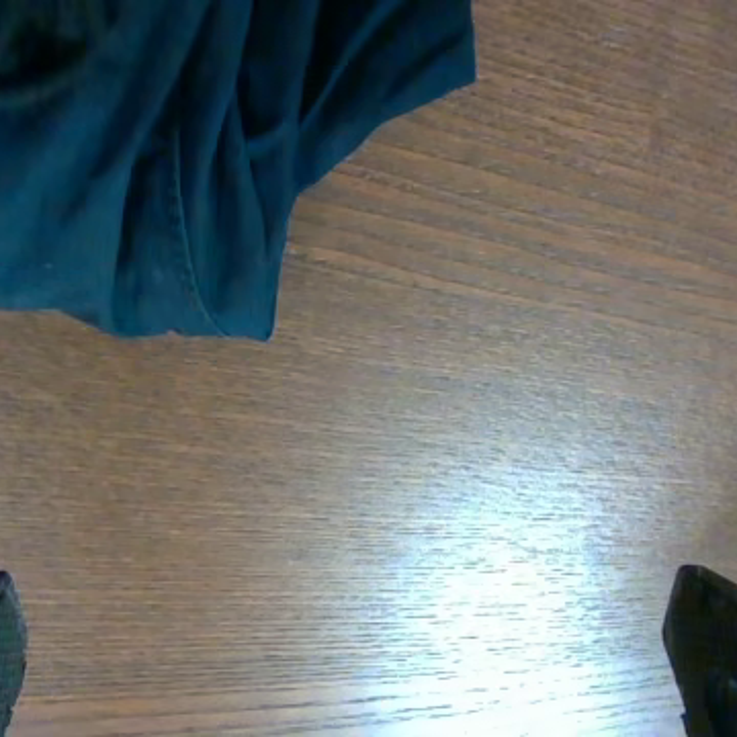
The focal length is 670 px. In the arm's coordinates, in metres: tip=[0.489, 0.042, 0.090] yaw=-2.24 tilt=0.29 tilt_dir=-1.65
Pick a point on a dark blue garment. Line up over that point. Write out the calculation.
Dark blue garment: at (1, 123)
Where the gripper would land: (261, 389)
Offset right in the image ≈ -0.050 m
Offset up in the image ≈ 0.066 m
Image right, in the arm's axes = (cos(yaw), sin(yaw)) = (cos(-2.24), sin(-2.24)) = (-0.620, -0.784)
Image up, in the arm's axes = (-sin(yaw), cos(yaw)) = (0.784, -0.620)
Move = offset right · image right + offset up · image up = -0.050 · (-0.620, -0.784) + 0.066 · (0.784, -0.620) = (0.083, -0.002) m
Target = tip + move = (0.489, 0.042) + (0.083, -0.002) = (0.572, 0.040) m
Length of the move = √(0.083² + (-0.002)²) = 0.083 m
Lined up already (within 0.02 m)? 0.083 ≥ 0.02, so no
